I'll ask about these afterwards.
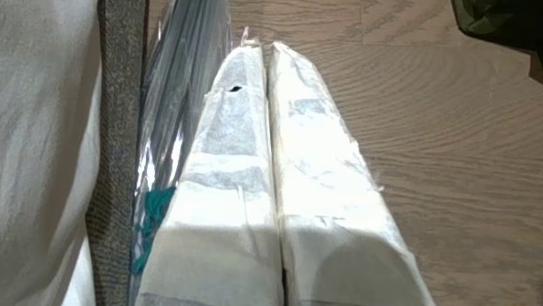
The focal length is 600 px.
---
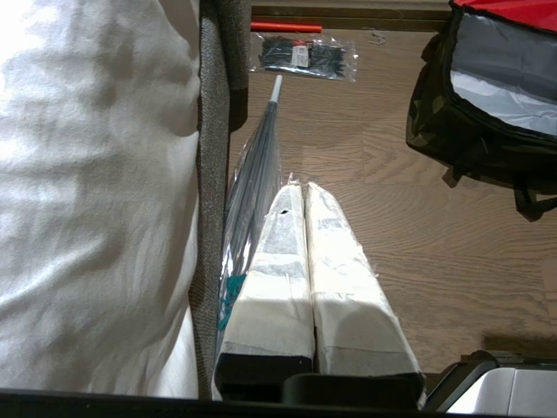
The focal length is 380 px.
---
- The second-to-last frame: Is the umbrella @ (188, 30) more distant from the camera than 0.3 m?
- Yes.
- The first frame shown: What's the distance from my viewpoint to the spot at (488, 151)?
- 0.733 m, roughly.
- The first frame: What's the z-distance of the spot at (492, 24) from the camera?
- 0.733 m.
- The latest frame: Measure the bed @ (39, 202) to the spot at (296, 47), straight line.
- Just about 0.781 m.
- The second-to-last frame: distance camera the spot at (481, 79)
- I'd say 0.750 m.
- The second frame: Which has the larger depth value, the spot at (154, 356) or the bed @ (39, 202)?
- I'd go with the spot at (154, 356).
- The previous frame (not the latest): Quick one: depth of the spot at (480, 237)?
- I'd say 0.713 m.
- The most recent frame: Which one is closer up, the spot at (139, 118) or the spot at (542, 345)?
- It's the spot at (139, 118).
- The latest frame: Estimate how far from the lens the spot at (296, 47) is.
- 0.834 m, roughly.
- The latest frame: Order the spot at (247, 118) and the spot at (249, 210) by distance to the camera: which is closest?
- Looks like the spot at (249, 210).
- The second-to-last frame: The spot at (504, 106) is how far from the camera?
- The camera is 0.746 m from the spot at (504, 106).
